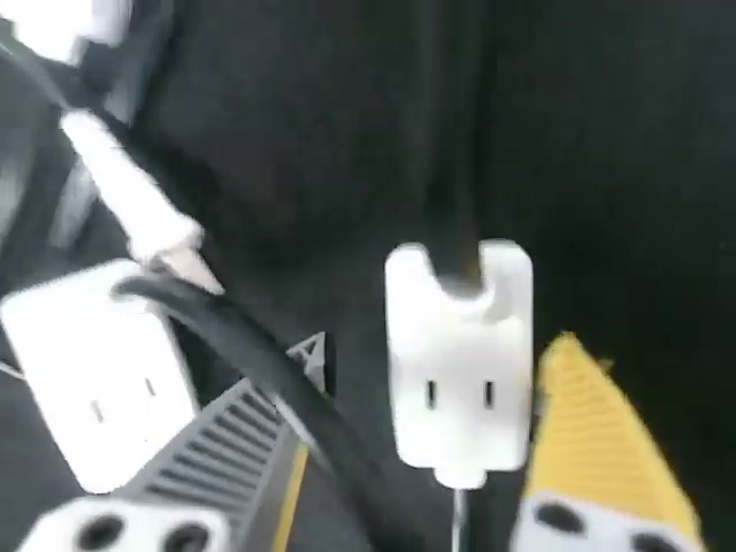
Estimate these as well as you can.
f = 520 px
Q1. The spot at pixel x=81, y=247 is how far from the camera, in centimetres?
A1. about 14.5 centimetres

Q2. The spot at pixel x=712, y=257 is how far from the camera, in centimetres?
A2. about 11.9 centimetres

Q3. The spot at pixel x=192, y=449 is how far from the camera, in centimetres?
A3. about 9.0 centimetres

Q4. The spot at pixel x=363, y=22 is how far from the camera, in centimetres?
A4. about 12.5 centimetres

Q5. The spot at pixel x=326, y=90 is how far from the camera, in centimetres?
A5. about 12.8 centimetres

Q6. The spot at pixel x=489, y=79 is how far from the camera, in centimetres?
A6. about 12.1 centimetres

